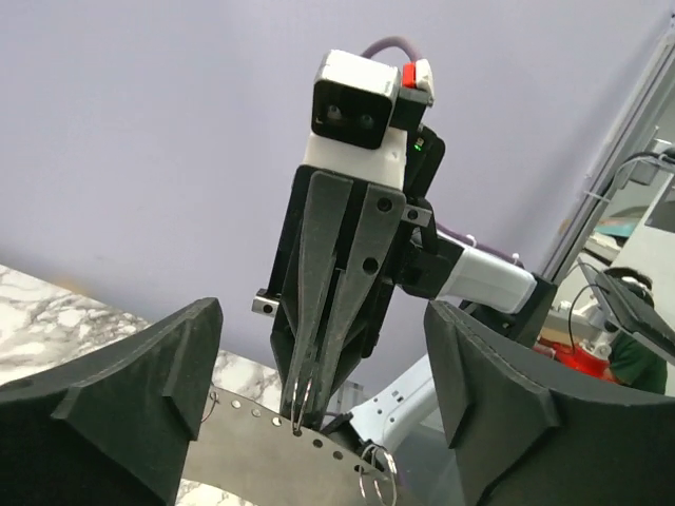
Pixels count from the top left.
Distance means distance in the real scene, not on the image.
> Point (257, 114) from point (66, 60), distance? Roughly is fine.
33 cm
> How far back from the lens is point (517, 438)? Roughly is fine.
8 cm
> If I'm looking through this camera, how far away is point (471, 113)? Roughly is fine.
66 cm
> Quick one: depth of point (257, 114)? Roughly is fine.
69 cm
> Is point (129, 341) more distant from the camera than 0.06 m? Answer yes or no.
yes
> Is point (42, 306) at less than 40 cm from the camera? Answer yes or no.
no
